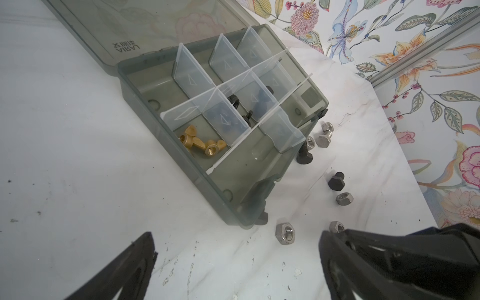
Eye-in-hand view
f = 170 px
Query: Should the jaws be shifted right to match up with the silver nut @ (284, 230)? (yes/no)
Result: Yes
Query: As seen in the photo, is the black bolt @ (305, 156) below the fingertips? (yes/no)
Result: No.
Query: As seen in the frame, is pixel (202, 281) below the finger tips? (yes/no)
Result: Yes.
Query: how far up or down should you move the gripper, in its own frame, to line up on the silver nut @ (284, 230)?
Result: Move the gripper 10.7 centimetres down.
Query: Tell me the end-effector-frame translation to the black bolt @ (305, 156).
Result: Shift 12.0 centimetres right, 5.9 centimetres down and 18.9 centimetres forward.
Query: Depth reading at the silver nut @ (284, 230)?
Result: About 22.4 centimetres from the camera.
